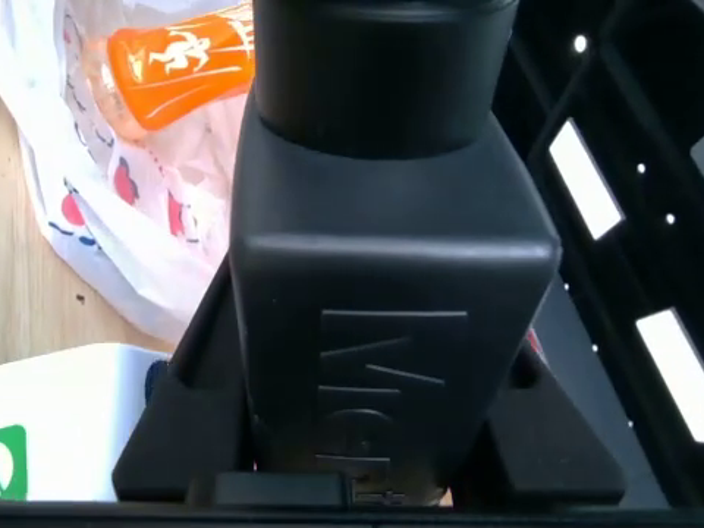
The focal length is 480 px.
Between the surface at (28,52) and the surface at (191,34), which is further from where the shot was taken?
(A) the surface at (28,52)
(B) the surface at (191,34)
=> B
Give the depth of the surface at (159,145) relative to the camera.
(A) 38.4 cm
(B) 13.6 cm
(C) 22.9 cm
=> A
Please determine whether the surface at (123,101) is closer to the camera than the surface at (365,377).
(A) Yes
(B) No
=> B
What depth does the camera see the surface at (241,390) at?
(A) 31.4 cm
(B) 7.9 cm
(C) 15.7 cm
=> B
